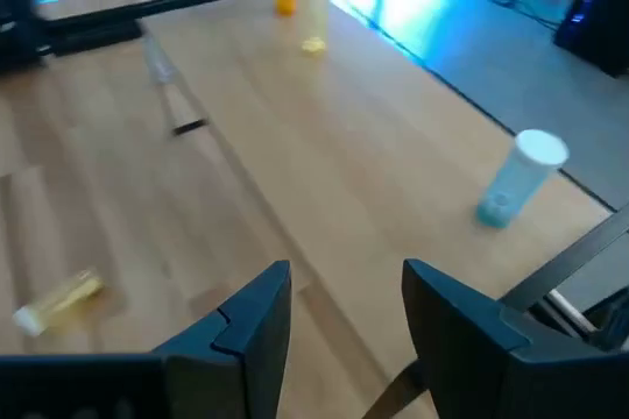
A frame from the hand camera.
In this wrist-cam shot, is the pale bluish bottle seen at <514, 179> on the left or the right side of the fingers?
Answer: Right
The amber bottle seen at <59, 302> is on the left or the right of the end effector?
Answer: Left
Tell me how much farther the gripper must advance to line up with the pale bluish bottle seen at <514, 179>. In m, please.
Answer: About 0.106m
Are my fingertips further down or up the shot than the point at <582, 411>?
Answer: Up
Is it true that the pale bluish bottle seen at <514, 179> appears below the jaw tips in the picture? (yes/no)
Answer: No
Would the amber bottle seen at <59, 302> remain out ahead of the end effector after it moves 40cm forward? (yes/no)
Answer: No
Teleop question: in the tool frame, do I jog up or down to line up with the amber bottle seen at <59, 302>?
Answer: Down
